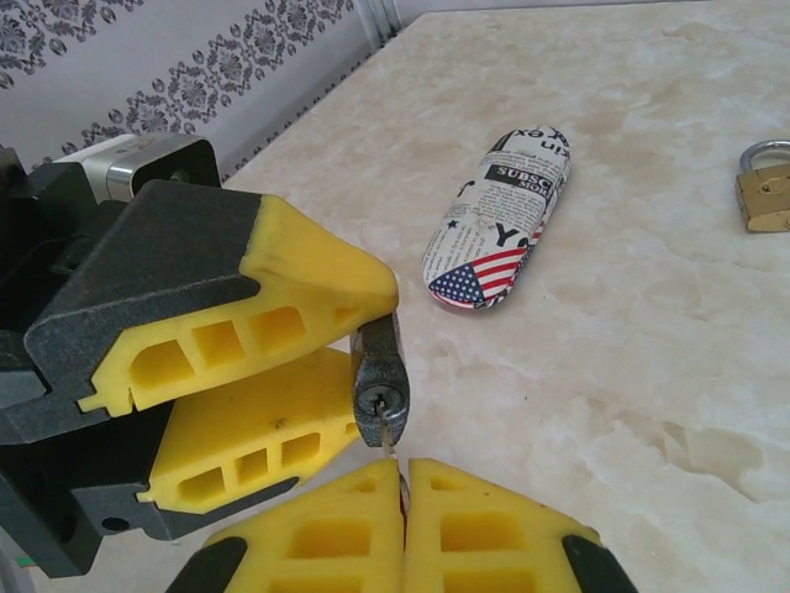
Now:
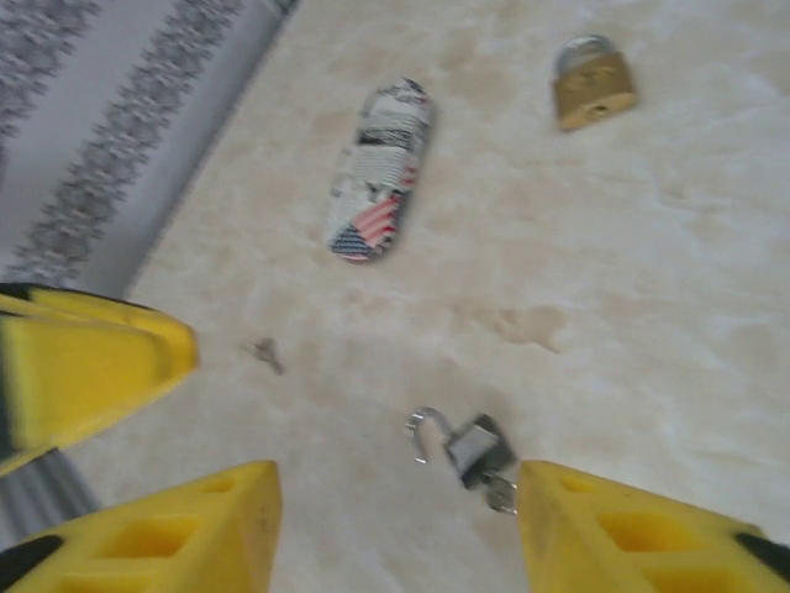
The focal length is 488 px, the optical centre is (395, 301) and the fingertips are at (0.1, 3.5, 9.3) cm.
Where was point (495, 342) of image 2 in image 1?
[654, 462]
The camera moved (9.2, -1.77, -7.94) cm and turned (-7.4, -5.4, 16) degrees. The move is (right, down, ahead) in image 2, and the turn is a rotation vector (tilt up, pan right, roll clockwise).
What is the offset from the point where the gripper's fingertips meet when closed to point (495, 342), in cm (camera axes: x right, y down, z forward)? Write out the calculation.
In image 1: (654, 462)
Lens distortion: small
With the camera's turn undone = (654, 462) rotated by (7.4, 5.4, -16) degrees = (736, 317)
Shift in x = 736 - 495 = 241 px
Pixels from centre = 736 - 395 = 341 px
Depth = (focal length * move right - pixels from centre * move ahead) / shift = (488 * 9.2 - 341 * (-7.94)) / 241 = (4489.6 - (-2707.54)) / 241 = 7197.14 / 241 = 29.9 cm
Right of the camera = (x - centre x) * depth / focal length = (495 - 395) * 29.9 / 488 = 6.1 cm
Down from the camera = (y - centre y) * depth / focal length = (342 - 301) * 29.9 / 488 = 2.5 cm
From the fingertips = (right, down, depth) - fingertips = (6.1, 2.5, 29.9) - (0.1, 3.5, 9.3) = (6.0, -1.0, 20.6) cm
Between the fingers? no
